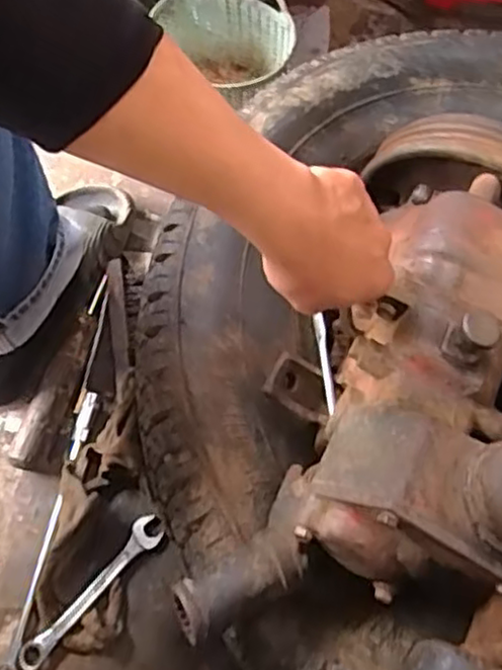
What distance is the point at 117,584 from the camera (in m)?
0.72

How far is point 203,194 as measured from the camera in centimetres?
37.3

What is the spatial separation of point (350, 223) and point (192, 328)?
228 mm

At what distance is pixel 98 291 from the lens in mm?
814

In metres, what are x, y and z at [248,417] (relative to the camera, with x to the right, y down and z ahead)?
(0.000, 0.065, 0.606)

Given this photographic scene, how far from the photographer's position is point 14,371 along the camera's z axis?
77.7cm

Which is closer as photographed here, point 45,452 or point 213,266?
point 213,266

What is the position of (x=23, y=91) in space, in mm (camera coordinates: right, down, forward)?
(-102, -110, 306)

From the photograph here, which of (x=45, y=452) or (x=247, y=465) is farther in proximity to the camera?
(x=45, y=452)

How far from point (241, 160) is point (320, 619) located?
35.5 cm

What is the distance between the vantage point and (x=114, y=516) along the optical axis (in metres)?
0.74

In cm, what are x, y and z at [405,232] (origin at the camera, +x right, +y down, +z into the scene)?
(13.2, -8.9, 57.5)

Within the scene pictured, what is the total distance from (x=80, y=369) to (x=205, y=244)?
223 mm

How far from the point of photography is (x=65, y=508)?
0.72m

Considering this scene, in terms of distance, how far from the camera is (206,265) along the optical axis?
0.63 metres

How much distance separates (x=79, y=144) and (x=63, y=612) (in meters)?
0.50

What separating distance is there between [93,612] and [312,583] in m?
0.26

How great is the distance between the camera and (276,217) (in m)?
0.39

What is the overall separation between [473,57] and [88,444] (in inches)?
22.95

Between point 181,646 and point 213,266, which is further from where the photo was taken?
point 181,646

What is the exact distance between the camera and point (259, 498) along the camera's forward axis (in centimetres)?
58.2

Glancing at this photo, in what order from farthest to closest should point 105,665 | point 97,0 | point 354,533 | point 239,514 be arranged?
point 105,665 > point 239,514 > point 354,533 > point 97,0

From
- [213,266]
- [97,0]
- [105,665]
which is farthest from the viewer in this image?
[105,665]
